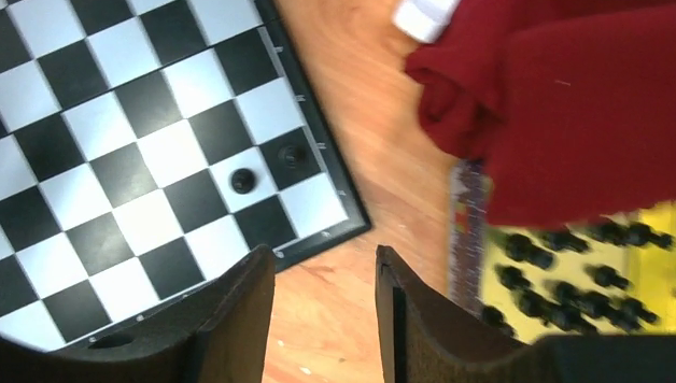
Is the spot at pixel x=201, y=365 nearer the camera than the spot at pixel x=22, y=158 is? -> yes
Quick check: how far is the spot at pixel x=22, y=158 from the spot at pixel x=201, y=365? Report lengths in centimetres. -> 26.1
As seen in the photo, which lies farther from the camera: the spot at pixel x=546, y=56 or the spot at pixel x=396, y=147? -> spot at pixel x=396, y=147
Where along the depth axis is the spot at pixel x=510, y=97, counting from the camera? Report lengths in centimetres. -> 19.6
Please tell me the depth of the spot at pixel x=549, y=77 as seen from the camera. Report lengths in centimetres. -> 17.8
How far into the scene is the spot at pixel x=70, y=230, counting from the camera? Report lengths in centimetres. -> 27.7
